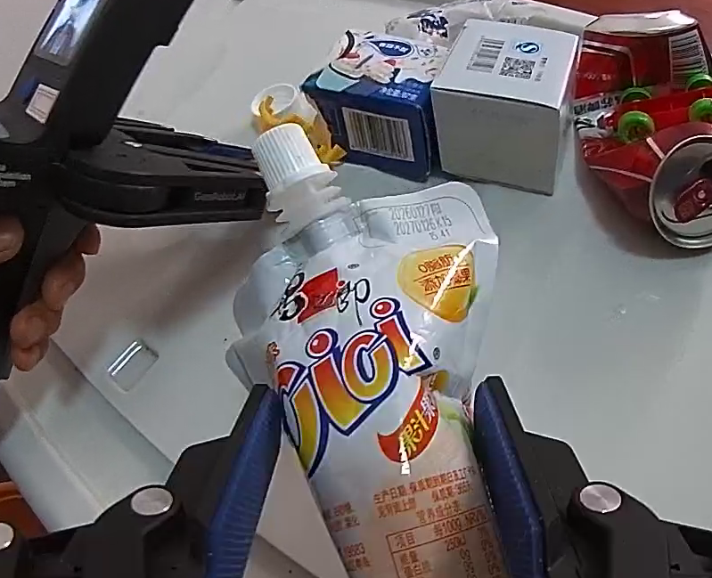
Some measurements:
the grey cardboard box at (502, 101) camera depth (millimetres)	230
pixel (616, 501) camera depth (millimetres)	75
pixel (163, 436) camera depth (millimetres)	228
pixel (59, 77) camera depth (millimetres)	156
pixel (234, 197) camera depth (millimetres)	204
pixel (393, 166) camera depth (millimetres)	292
